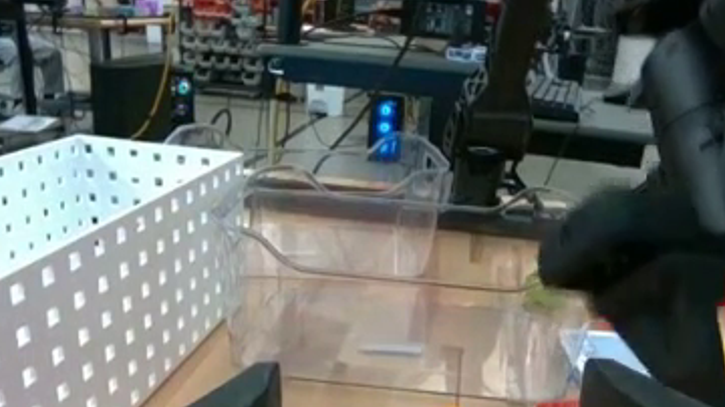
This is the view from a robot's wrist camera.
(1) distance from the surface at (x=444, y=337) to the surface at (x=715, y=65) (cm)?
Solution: 21.3
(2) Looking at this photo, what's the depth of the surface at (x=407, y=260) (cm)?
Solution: 65.1
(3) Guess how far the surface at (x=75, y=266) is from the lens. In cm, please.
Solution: 31.6
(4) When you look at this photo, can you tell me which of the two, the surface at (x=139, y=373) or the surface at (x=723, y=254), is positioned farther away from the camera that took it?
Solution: surface at (x=139, y=373)
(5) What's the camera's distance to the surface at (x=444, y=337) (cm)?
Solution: 40.7
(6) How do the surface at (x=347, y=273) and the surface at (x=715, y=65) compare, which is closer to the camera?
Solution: surface at (x=715, y=65)
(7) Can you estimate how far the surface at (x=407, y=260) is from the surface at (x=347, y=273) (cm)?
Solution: 25.4
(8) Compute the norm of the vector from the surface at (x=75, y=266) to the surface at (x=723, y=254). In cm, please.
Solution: 29.0
